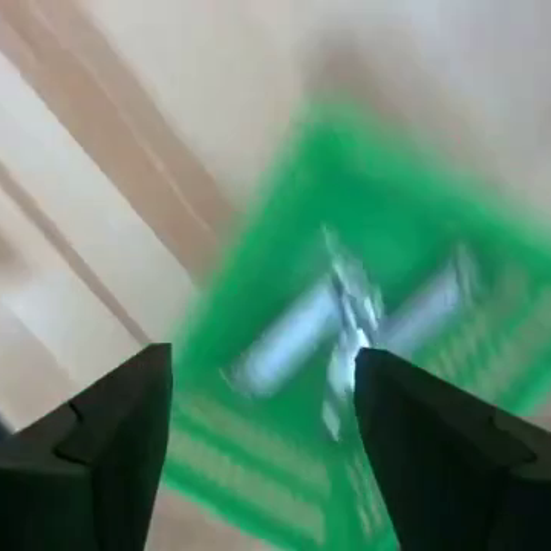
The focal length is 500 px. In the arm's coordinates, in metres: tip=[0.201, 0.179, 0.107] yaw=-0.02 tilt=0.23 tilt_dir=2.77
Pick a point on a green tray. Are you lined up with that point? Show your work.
Green tray: at (254, 464)
Going straight down, the gripper lands at: (297, 248)
Error right in the picture ≈ -0.015 m
Error up in the picture ≈ -0.109 m
Picture right, in the arm's axes = (cos(yaw), sin(yaw)) = (cos(-0.02), sin(-0.02)) = (1.000, -0.020)
Picture up, in the arm's axes = (-sin(yaw), cos(yaw)) = (0.020, 1.000)
Move = error right × picture right + error up × picture up = -0.015 × (1.000, -0.020) + (-0.109) × (0.020, 1.000) = (-0.017, -0.109) m
Target = tip + move = (0.201, 0.179) + (-0.017, -0.109) = (0.184, 0.070) m
Distance to move = √((-0.017)² + (-0.109)²) = 0.110 m
Lined up (within 0.02 m)? 0.110 ≥ 0.02, so no
